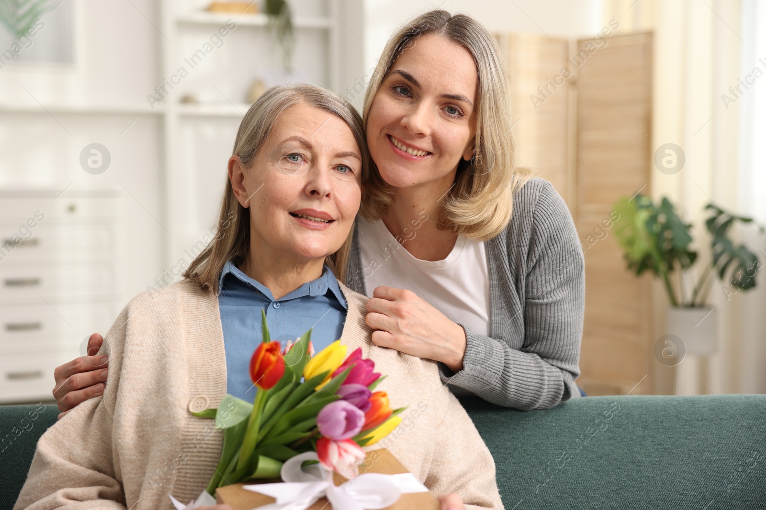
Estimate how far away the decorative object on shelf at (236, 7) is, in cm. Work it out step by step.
Edges: (208, 7), (259, 6)
Actual size ≈ 33.5 cm
Size in pixels = √((259 − 208)² + (7 − 6)²) = 51 px
Focal length ≈ 660 px
Distance from the camera = focal length × actual size ÷ size in pixels = 660 × 33.5 ÷ 51 = 433.5 cm
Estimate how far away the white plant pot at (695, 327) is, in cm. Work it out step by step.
Edges: (667, 330), (716, 330)
Actual size ≈ 27.3 cm
Size in pixels = 716 − 667 = 49 px
Distance from the camera = focal length × actual size ÷ size in pixels = 660 × 27.3 ÷ 49 = 367.7 cm
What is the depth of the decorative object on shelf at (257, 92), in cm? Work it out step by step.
Edges: (246, 101), (264, 82)
Actual size ≈ 17.8 cm
Size in pixels = √((264 − 246)² + (101 − 82)²) = 26 px
Distance from the camera = focal length × actual size ÷ size in pixels = 660 × 17.8 ÷ 26 = 451.8 cm
